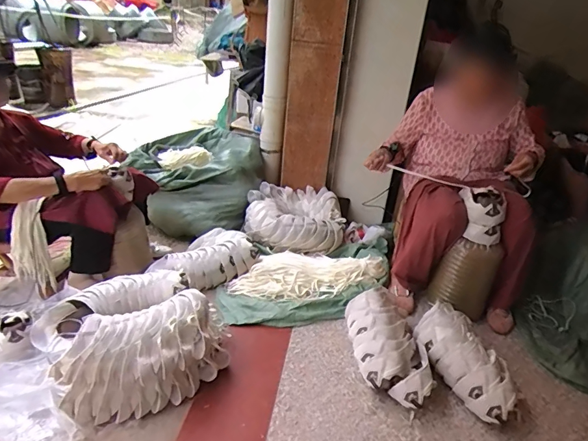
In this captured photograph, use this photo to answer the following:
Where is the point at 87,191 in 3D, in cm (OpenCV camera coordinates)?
(-73.9, -10.2, 144.8)

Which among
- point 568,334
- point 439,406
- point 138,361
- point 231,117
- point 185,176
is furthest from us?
point 231,117

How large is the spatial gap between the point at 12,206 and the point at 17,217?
7.3 centimetres

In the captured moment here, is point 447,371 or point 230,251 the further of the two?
point 230,251

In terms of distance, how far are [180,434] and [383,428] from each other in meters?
0.52

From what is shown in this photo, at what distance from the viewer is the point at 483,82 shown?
1479mm

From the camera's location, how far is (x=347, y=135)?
1.81 metres

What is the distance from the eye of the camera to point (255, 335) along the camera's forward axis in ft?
4.37

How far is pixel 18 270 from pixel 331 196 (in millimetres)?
1326

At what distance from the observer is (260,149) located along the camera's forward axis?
1993 mm

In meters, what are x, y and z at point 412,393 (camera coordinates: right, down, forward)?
(0.309, 0.453, 1.057)

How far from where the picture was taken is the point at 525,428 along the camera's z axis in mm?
1090

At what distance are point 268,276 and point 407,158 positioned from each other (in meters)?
0.75

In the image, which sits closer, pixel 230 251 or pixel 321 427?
pixel 321 427

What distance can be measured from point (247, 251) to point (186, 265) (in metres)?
0.24

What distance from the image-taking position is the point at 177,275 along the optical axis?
1244 millimetres

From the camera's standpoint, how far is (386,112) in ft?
5.66

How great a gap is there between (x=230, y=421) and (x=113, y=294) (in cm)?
49.8

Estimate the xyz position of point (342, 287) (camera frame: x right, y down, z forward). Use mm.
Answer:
(180, 251, 1518)

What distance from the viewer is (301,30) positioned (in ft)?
5.34

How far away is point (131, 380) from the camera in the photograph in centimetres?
102.4

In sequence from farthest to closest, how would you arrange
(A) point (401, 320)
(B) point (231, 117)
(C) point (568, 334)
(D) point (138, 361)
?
1. (B) point (231, 117)
2. (C) point (568, 334)
3. (A) point (401, 320)
4. (D) point (138, 361)

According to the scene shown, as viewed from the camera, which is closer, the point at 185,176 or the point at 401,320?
the point at 401,320
